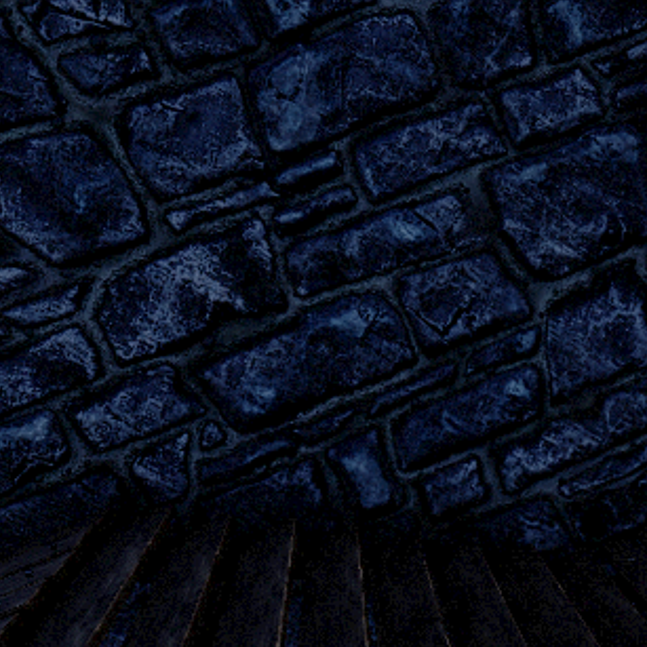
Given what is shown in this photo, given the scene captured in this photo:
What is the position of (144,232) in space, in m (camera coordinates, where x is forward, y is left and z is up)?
(4.27, 1.01, 0.53)

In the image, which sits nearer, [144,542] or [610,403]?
[144,542]

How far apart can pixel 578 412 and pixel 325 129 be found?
2.46m

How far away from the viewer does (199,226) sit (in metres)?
4.26

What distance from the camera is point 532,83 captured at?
4.11 m

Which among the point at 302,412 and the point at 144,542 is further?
the point at 302,412

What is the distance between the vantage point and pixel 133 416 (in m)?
4.40

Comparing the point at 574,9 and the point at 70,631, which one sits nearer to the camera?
the point at 70,631

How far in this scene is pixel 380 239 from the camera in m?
4.24

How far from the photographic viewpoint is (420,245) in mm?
4241

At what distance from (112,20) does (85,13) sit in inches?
5.7

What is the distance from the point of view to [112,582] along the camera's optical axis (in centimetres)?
341

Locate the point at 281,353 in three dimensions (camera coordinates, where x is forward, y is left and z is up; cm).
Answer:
(434, 23, -19)

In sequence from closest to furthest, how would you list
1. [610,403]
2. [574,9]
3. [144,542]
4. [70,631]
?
[70,631] < [144,542] < [574,9] < [610,403]

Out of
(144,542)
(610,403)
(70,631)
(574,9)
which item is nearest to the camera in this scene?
(70,631)

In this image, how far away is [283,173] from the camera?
4211 millimetres

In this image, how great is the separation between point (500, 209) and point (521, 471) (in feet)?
5.77

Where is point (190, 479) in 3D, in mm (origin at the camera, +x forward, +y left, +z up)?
(4440, 793, -982)

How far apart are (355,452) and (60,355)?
73.0 inches

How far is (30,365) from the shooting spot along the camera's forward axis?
14.4 feet

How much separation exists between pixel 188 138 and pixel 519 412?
267 cm

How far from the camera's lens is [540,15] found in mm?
4060

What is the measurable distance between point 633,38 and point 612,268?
1.45 meters
